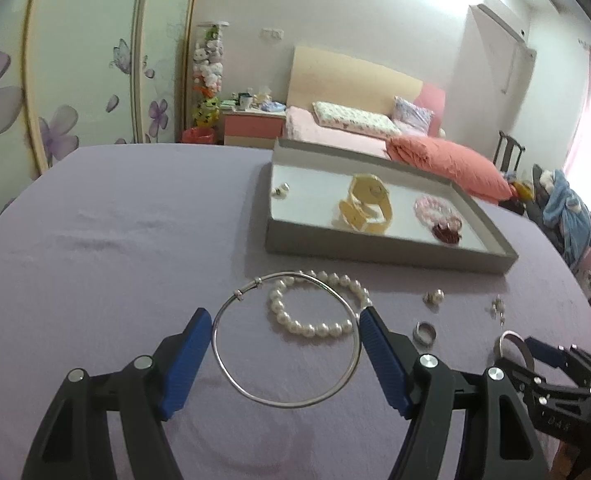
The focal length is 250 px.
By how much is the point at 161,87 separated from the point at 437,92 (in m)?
2.30

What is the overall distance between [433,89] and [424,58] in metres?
0.31

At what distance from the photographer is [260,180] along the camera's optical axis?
31.3cm

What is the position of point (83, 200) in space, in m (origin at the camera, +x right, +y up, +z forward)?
(-0.259, 0.052, 0.228)

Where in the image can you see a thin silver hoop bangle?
[288,404]

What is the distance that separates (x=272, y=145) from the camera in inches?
71.60

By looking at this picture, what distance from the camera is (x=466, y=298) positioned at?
8.46 inches

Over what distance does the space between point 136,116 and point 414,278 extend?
1513mm

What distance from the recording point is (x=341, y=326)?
0.17 metres

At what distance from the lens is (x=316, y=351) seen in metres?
0.15

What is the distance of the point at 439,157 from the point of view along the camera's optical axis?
3.481ft

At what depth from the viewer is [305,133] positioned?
1.44 metres

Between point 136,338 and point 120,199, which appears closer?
point 136,338

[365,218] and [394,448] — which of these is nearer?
[394,448]

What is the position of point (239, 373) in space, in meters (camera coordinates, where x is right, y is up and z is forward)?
(-0.033, -0.080, 0.134)

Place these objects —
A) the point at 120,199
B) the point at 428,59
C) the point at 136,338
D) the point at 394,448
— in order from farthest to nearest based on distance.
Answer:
the point at 428,59
the point at 120,199
the point at 136,338
the point at 394,448

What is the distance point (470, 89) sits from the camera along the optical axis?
177.1 cm

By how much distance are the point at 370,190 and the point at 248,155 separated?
7.57 inches

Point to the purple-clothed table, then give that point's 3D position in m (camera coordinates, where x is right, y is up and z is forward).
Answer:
(123, 247), at (-0.154, -0.005, 0.190)
